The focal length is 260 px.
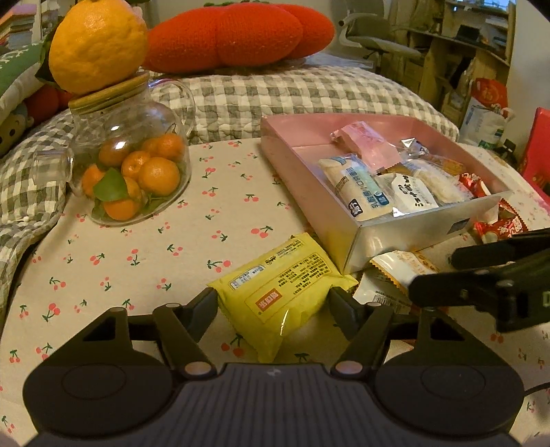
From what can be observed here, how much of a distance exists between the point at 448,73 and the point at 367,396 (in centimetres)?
260.3

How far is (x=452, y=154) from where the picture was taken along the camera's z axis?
280 mm

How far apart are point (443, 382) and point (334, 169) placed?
219mm

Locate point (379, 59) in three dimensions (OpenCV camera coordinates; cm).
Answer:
(83.9, -135.8, 153.1)

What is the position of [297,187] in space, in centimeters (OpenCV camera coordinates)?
(2.2, -3.9, 21.4)

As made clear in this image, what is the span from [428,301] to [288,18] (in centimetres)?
40.7

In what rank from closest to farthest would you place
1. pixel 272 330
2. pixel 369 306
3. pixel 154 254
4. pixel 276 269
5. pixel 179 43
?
1. pixel 369 306
2. pixel 272 330
3. pixel 276 269
4. pixel 154 254
5. pixel 179 43

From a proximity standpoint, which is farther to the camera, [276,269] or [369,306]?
[276,269]

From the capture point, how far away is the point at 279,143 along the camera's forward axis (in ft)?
0.753

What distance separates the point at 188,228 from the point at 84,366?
0.172 metres

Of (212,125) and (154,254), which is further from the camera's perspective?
(212,125)

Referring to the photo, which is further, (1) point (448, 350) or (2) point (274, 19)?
(2) point (274, 19)

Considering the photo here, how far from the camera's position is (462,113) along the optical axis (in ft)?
4.338

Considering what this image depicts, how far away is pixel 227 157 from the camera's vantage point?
0.962 ft

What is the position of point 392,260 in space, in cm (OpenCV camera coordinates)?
(8.0, 1.8, 15.7)

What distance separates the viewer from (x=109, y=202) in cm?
19.7

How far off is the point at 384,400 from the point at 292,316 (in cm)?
9.7

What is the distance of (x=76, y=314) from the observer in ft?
0.484

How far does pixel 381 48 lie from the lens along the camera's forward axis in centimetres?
126.3

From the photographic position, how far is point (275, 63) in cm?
39.0

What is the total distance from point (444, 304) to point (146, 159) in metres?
0.269

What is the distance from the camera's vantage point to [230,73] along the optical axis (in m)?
0.340

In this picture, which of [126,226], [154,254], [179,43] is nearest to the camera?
[154,254]
